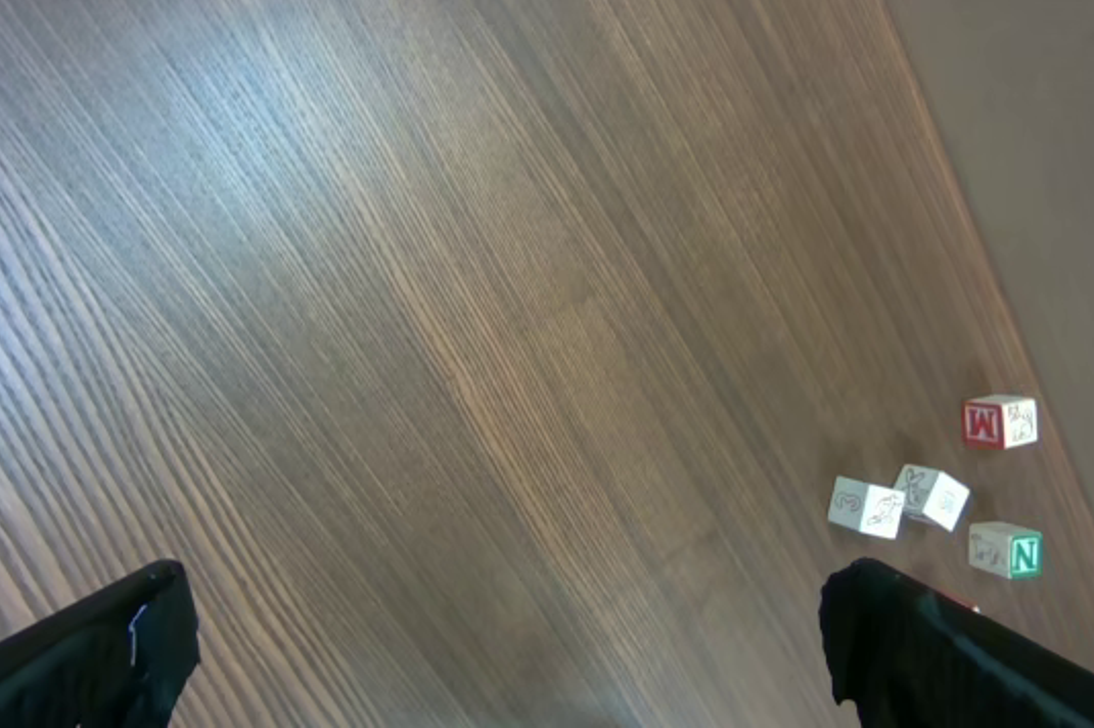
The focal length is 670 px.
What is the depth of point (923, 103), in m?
0.454
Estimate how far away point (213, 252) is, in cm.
32.5
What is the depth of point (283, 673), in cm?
33.7
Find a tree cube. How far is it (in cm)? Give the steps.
Pixel: (1003, 542)
Endpoints: (1006, 524), (1006, 577)
Size in pixels = 577 − 524 = 53 px
Real size ≈ 3.6 cm
Depth = focal length × real size / size in pixels = 670 × 3.6 / 53 = 45.5 cm
